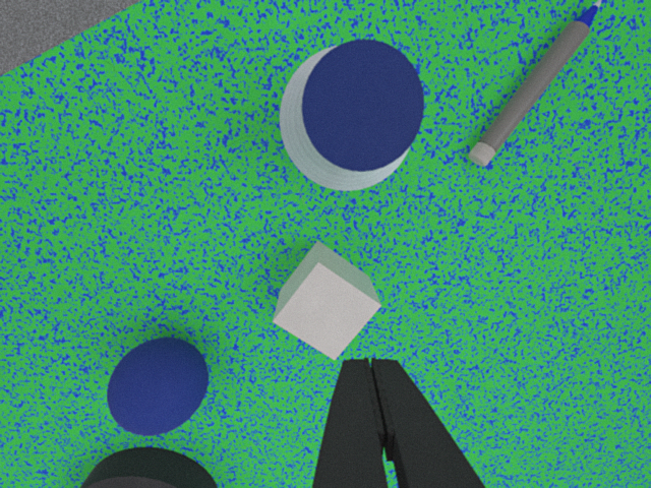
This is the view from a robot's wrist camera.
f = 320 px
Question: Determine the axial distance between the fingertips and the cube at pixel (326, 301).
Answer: About 2.8in along the axis.

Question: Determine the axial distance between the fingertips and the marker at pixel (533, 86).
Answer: About 4.0in along the axis.

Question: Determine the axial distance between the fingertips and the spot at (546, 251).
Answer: About 4.7in along the axis.

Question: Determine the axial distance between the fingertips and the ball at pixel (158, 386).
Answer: About 2.4in along the axis.

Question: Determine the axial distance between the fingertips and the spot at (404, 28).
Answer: About 4.3in along the axis.

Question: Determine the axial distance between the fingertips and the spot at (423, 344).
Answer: About 4.7in along the axis.

